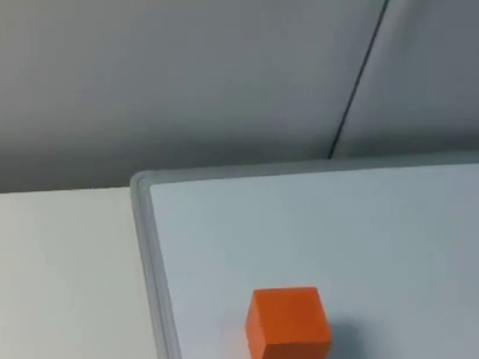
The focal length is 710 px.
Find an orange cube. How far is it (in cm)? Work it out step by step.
Pixel: (288, 332)
Edges: (247, 334), (330, 329)
Size in pixels = √((330 − 247)² + (334 − 329)²) = 83 px
Actual size ≈ 6.6 cm
Depth = focal length × actual size ÷ size in pixels = 710 × 6.6 ÷ 83 = 56.5 cm
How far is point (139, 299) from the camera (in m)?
0.613
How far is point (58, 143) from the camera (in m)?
0.713
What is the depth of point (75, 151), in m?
0.722
